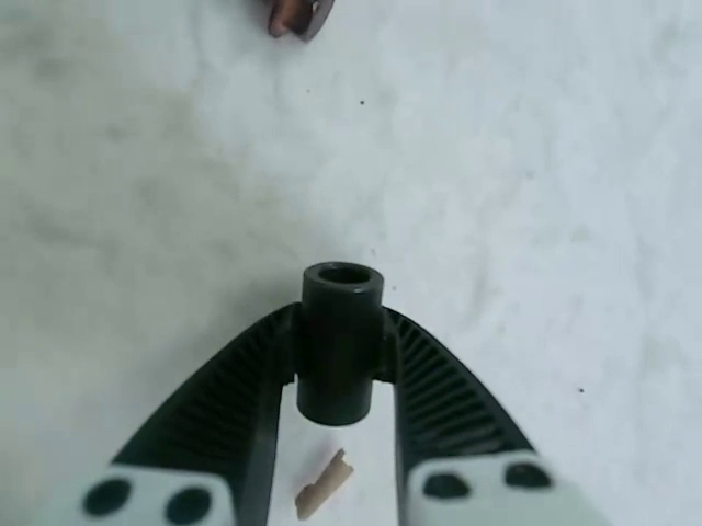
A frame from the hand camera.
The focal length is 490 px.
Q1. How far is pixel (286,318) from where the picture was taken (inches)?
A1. 4.8

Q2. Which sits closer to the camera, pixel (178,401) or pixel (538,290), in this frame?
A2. pixel (178,401)

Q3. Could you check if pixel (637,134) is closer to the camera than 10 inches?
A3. yes

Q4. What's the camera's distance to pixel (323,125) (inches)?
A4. 5.5

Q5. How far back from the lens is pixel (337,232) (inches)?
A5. 5.6

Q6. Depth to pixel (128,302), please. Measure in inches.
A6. 5.3

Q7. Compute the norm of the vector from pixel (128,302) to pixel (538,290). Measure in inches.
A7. 4.6

